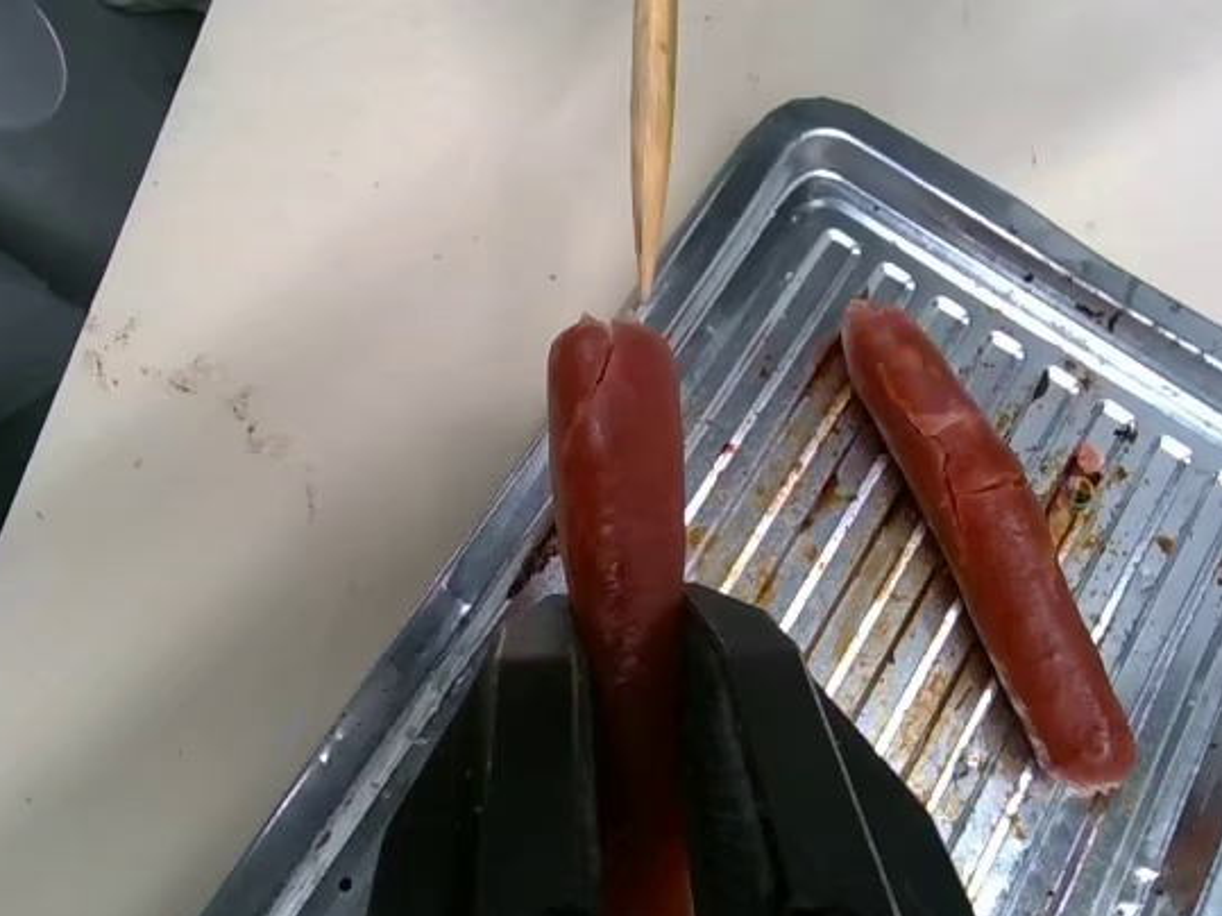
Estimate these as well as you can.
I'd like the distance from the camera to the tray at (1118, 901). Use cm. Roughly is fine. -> 16 centimeters
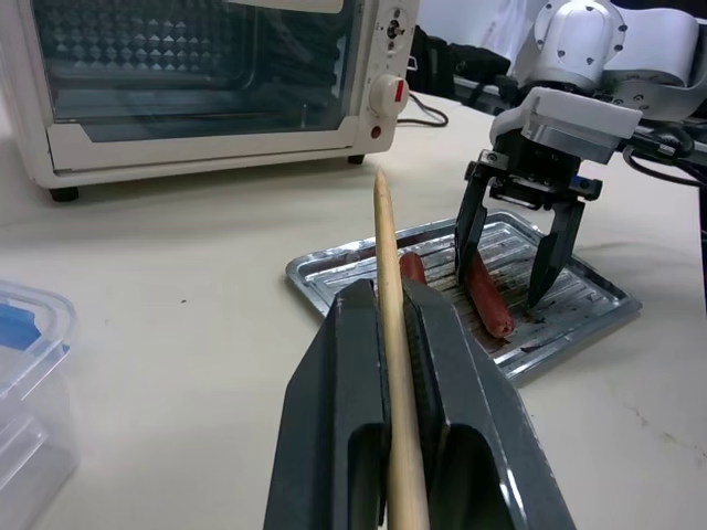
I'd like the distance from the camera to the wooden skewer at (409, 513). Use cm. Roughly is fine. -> 6 centimeters
